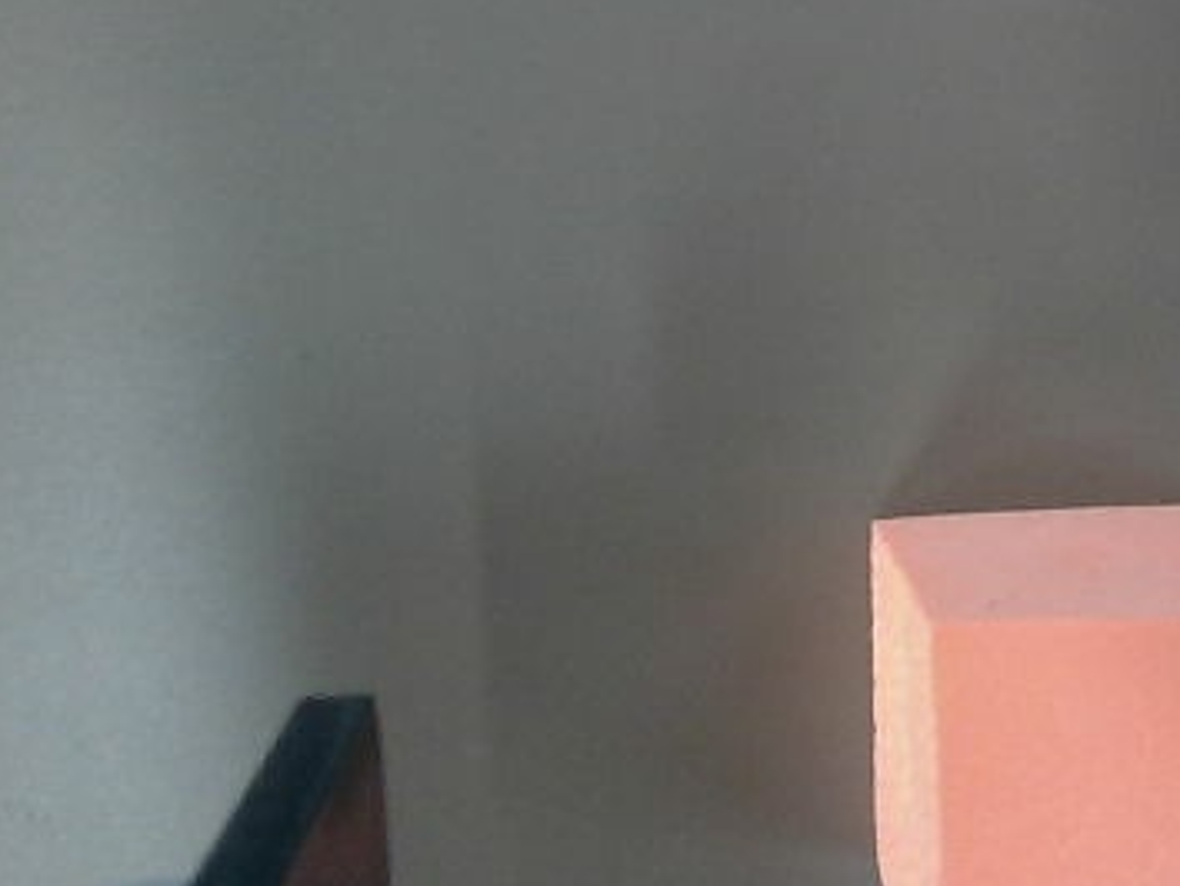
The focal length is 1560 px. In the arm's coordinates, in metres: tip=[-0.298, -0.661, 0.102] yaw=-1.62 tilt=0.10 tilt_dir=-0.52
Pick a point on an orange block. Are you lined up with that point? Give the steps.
Orange block: at (1101, 677)
Spot straight below the gripper: (790, 520)
Error right in the picture ≈ 0.036 m
Error up in the picture ≈ -0.008 m
Picture right, in the arm's axes = (cos(yaw), sin(yaw)) = (cos(-1.62), sin(-1.62)) = (-0.049, -0.999)
Picture up, in the arm's axes = (-sin(yaw), cos(yaw)) = (0.999, -0.049)
Move = error right × picture right + error up × picture up = 0.036 × (-0.049, -0.999) + (-0.008) × (0.999, -0.049) = (-0.010, -0.036) m
New position = tip + move = (-0.298, -0.661) + (-0.010, -0.036) = (-0.308, -0.697) m
Length of the move = √((-0.010)² + (-0.036)²) = 0.037 m
Lined up (within 0.02 m)? 0.037 ≥ 0.02, so no
